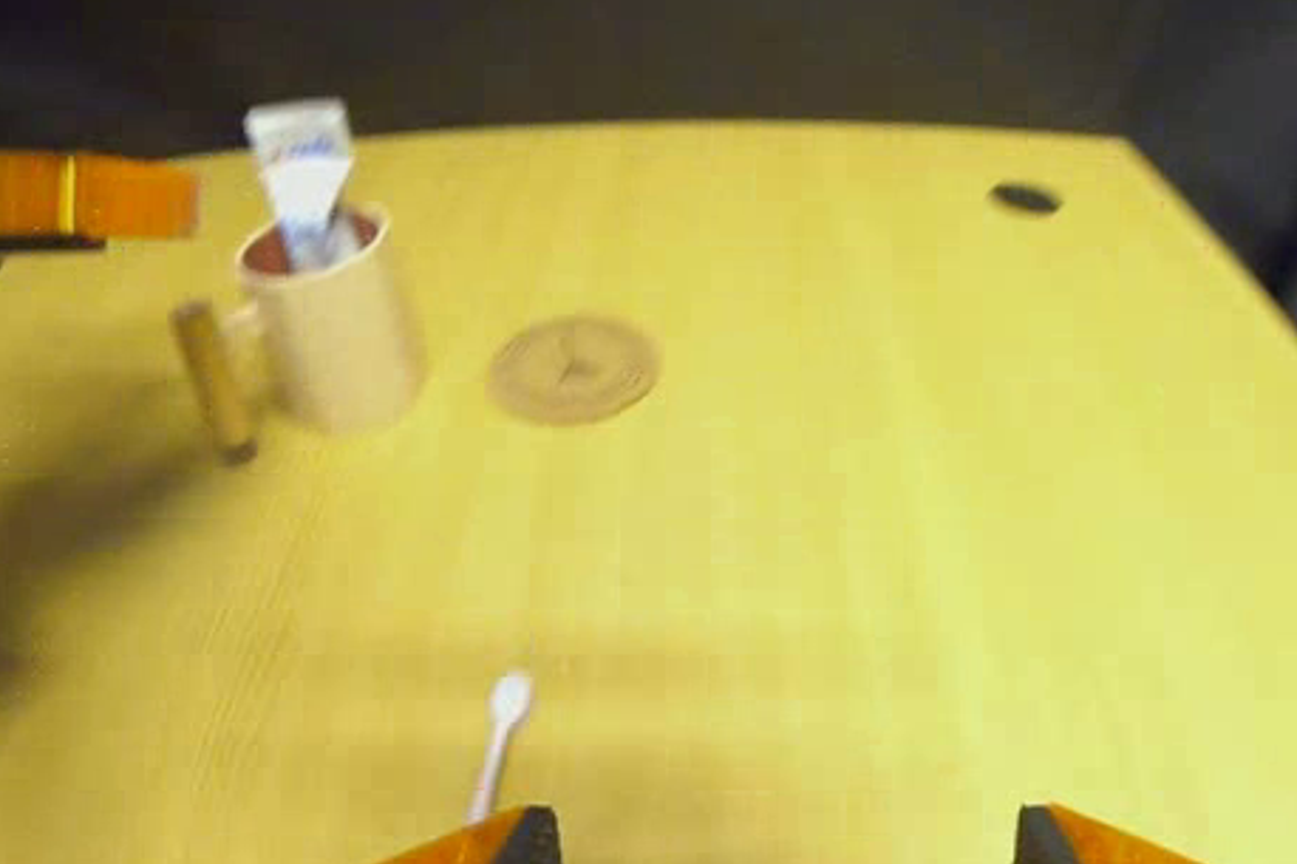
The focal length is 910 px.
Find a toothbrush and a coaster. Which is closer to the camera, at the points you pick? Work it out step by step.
Toothbrush: at (502, 726), depth ≈ 30.6 cm
Coaster: at (573, 366), depth ≈ 46.6 cm
Comparison: 30.6 < 46.6
Closer to the camera: toothbrush
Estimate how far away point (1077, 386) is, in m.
0.46
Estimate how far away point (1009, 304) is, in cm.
51.4
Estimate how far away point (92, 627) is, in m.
0.32
